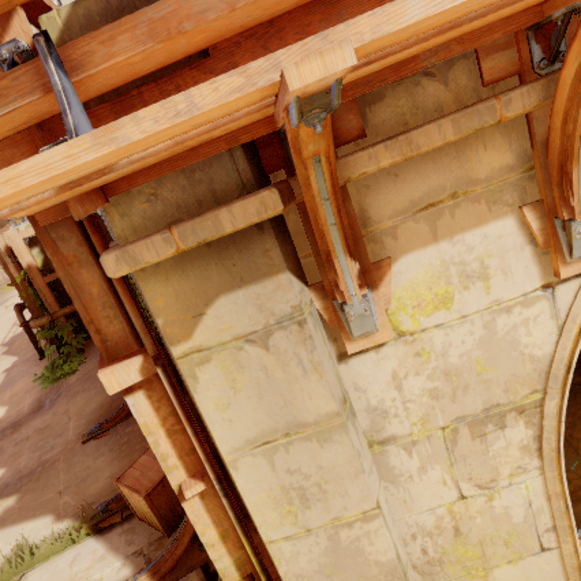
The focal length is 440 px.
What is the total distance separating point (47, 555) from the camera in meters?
4.68

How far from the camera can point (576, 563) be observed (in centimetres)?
283

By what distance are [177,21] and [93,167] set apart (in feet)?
1.90

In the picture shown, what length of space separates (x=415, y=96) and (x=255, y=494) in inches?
85.7

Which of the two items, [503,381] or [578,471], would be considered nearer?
[503,381]

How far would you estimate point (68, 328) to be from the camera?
9.03m

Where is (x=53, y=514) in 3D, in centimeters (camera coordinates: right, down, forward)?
(-312, 296, 541)

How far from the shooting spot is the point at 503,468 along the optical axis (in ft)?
8.68

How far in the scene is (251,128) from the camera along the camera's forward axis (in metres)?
1.89

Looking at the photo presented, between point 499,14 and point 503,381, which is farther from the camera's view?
point 503,381

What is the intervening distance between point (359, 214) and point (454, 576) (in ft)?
8.05

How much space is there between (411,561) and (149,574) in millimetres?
2714

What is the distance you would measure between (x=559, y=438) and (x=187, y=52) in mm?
2764

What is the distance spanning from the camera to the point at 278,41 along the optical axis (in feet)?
5.97

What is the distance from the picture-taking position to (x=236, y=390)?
2189 mm

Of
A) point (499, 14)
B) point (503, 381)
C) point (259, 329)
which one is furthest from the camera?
point (503, 381)

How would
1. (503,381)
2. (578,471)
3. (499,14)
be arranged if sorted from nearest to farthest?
(499,14) → (503,381) → (578,471)

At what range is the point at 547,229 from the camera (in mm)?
2276

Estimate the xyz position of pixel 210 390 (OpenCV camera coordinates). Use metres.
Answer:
(-0.41, 0.52, 2.18)

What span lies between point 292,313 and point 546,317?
1.40 meters

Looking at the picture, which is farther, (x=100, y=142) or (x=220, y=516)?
(x=220, y=516)

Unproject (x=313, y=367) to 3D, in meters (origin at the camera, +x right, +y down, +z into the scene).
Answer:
(0.11, 0.39, 2.18)

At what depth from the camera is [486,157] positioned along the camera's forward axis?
2.20 m
